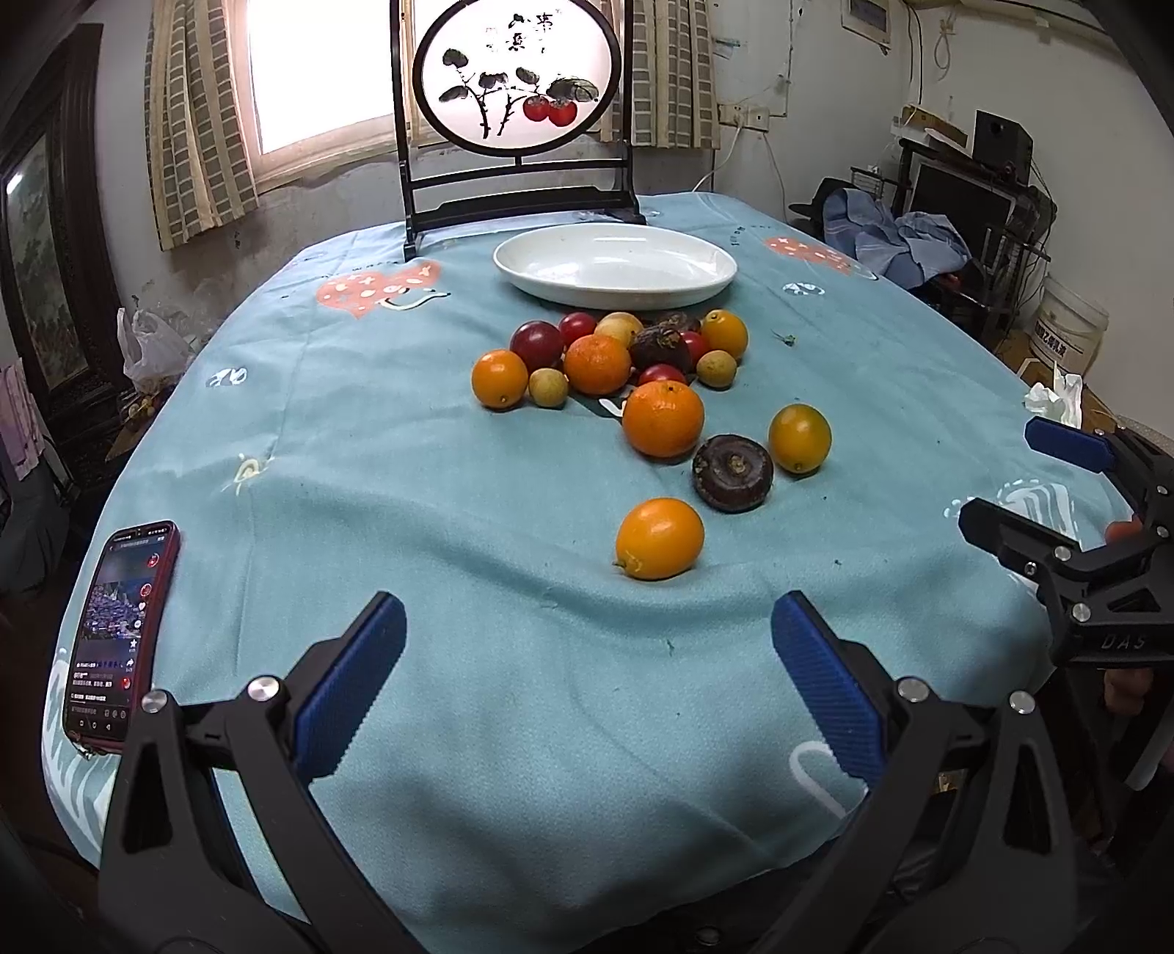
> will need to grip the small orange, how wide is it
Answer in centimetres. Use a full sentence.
The small orange has a width of 3.8 cm.
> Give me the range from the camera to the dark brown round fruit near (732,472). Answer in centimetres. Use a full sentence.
Looking through the camera, the dark brown round fruit near (732,472) is about 22.1 cm away.
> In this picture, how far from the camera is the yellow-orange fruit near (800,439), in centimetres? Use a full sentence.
The camera sees the yellow-orange fruit near (800,439) at a depth of 22.6 cm.
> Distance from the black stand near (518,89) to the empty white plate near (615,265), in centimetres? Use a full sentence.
Between the empty white plate and the black stand, the distance is 34.0 cm.
